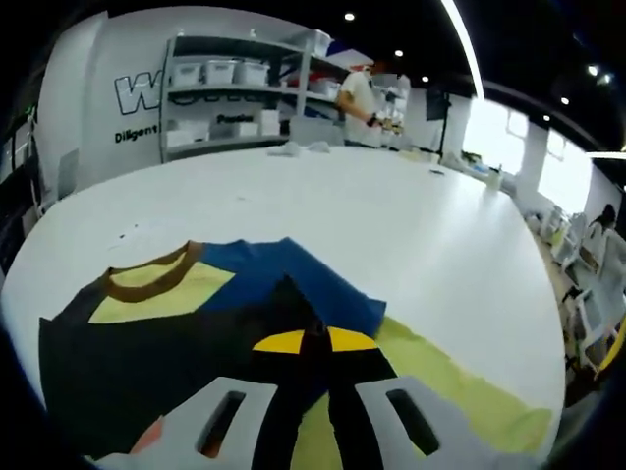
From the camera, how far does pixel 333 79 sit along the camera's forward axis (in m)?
2.75

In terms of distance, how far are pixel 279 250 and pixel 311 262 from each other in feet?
0.14

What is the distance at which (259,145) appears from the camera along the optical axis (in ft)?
8.32

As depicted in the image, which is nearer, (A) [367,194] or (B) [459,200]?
(A) [367,194]

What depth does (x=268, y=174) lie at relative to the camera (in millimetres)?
520

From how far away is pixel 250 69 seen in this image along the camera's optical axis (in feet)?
4.82

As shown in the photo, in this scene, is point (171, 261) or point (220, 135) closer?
point (171, 261)

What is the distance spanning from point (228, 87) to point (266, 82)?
1.05m

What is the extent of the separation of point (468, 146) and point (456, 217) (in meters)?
5.15

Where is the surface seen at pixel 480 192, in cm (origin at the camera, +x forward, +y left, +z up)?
(76.0, -81.0, 20.7)

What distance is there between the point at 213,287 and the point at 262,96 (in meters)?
2.86

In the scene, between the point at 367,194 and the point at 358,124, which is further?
the point at 358,124

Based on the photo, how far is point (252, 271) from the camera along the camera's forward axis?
0.20 m

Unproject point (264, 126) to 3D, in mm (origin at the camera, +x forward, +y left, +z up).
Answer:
(2015, 530, 1179)

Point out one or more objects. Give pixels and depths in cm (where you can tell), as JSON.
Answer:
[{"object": "person", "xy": [363, 102], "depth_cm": 127.5}, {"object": "brown collar", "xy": [146, 277], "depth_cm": 16.0}, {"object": "large white table", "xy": [392, 225], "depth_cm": 32.5}, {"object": "yellow-green template", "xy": [446, 392]}]

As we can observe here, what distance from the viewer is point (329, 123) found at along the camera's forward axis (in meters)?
2.00

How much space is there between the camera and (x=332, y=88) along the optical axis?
2.34m

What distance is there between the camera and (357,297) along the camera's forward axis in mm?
165
